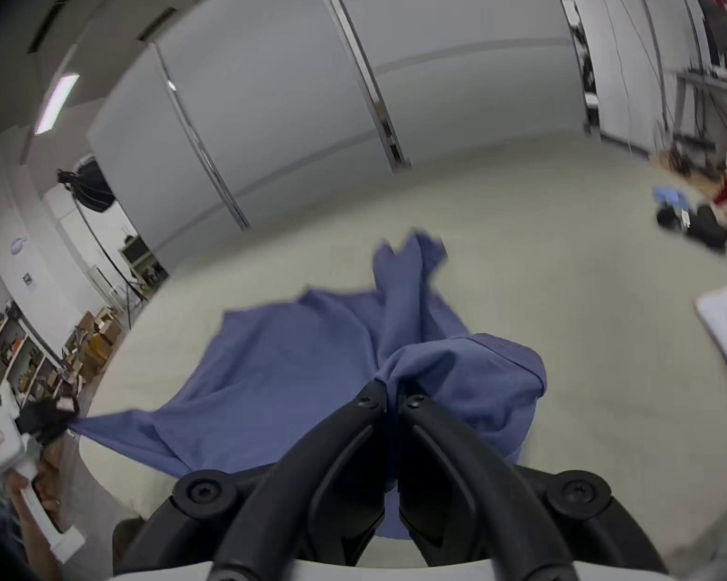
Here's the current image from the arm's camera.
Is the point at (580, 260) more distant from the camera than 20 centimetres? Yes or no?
Yes
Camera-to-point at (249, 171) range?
134.7 centimetres
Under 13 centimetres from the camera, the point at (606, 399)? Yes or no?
No
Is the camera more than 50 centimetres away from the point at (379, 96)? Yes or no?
Yes
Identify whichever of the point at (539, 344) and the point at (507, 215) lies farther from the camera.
The point at (507, 215)
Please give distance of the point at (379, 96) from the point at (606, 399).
140.7 centimetres
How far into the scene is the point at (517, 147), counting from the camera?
72.0 centimetres
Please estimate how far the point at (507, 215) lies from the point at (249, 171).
140.9 centimetres
